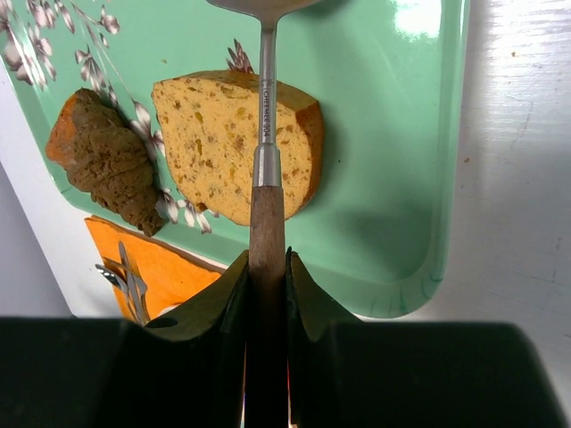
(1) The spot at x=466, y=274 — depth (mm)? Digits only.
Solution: 158
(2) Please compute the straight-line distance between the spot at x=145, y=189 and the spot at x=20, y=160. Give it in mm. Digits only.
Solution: 393
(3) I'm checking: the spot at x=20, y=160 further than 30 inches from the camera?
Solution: No.
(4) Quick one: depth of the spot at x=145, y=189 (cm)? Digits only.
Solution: 28.2
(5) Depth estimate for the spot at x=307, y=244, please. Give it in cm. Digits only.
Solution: 21.1
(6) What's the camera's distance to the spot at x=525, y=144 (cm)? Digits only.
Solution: 12.4
